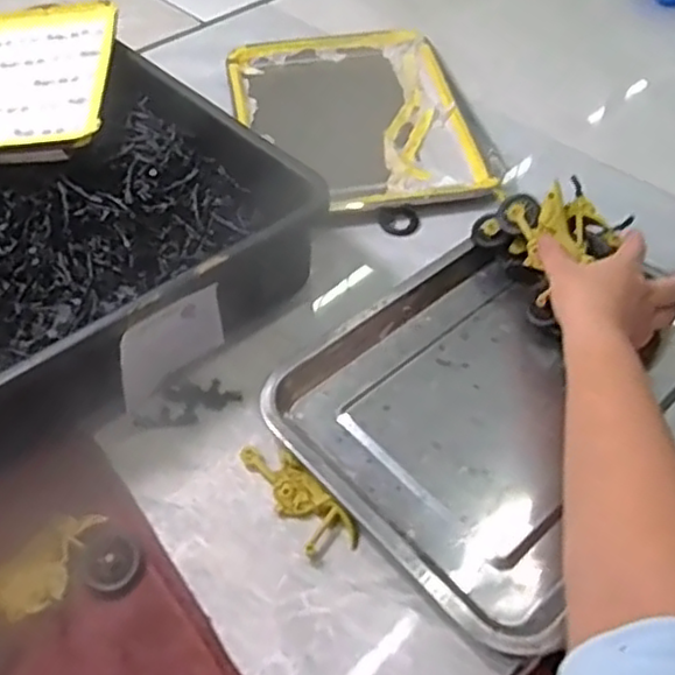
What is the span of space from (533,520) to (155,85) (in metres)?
0.558

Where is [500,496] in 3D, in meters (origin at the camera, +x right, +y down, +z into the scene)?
(0.111, 0.106, 0.532)

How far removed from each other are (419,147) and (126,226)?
0.338 meters

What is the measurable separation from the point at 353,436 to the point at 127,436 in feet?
0.551

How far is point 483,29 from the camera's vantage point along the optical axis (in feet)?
3.523

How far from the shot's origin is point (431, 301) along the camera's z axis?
2.161ft

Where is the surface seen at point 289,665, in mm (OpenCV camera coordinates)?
(-29, 192, 469)

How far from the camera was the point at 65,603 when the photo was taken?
0.472 metres

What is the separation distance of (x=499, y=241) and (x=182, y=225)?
291 millimetres

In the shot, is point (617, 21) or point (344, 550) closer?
point (344, 550)

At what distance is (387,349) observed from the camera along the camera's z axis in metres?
0.625

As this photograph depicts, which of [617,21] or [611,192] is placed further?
[617,21]

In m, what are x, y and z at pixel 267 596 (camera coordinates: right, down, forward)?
(-0.045, 0.161, 0.492)

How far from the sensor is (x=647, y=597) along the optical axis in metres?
0.383

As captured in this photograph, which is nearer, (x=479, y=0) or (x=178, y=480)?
(x=178, y=480)

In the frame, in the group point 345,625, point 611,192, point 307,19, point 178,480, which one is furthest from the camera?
point 307,19

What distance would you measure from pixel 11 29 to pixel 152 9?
0.365 m

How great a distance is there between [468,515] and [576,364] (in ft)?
0.411

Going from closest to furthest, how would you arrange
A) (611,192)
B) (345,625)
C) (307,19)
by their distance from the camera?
1. (345,625)
2. (611,192)
3. (307,19)

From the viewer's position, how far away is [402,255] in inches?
27.88

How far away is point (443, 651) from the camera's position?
47.3cm

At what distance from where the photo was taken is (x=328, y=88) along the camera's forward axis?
3.043ft

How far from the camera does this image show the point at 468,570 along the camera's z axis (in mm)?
506
